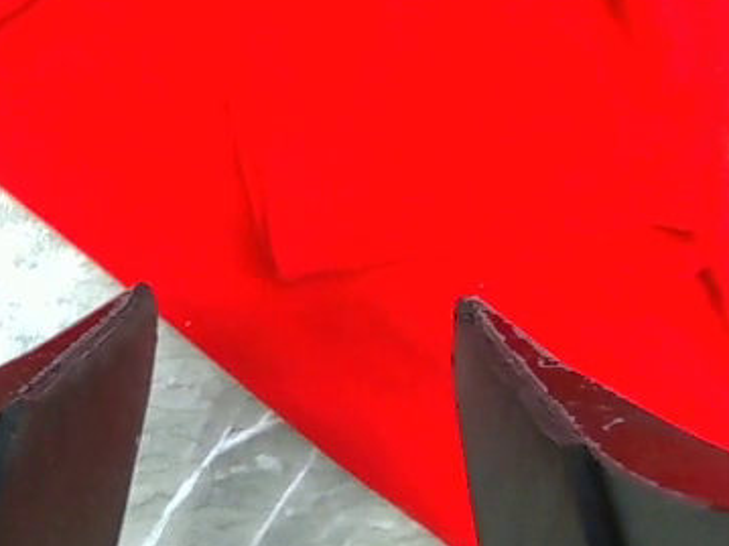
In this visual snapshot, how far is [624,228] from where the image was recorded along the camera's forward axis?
284 millimetres

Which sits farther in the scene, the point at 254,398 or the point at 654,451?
the point at 254,398

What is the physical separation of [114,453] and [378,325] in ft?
0.471

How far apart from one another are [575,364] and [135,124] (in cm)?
17.1

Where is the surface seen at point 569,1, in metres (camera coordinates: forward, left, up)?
(0.266, -0.070, 0.092)

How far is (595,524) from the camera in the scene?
0.073 meters

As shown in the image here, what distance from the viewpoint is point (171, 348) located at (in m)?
0.250

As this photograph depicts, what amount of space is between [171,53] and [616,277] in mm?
171

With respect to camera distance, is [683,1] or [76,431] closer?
[76,431]

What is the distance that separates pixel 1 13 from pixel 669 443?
0.650 ft

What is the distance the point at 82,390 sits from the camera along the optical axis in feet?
0.353

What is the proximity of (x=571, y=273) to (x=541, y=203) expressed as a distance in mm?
27

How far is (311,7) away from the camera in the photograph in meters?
0.239

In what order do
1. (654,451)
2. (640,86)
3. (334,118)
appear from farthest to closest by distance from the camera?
(640,86) → (334,118) → (654,451)

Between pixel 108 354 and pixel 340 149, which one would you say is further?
pixel 340 149

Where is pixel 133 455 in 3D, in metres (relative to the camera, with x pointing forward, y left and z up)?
(0.138, 0.040, -0.031)

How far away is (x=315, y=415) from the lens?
0.261 metres

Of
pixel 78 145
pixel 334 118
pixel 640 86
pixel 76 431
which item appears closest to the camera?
pixel 76 431

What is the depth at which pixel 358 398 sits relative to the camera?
26.3 cm

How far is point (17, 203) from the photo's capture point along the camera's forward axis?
0.229 metres

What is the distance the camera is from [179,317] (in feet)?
0.803

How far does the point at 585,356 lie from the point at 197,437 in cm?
13.7

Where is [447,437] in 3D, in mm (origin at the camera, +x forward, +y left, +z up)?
(275, -28, -55)
